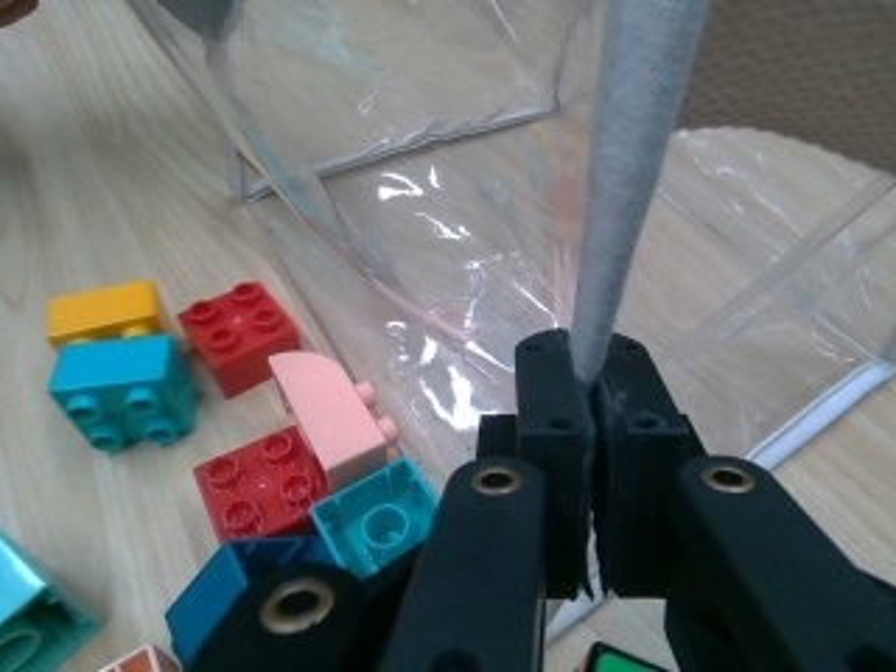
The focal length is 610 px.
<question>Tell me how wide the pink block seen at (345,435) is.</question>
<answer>1.0in</answer>
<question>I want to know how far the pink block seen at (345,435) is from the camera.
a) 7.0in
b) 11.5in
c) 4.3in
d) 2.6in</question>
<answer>a) 7.0in</answer>
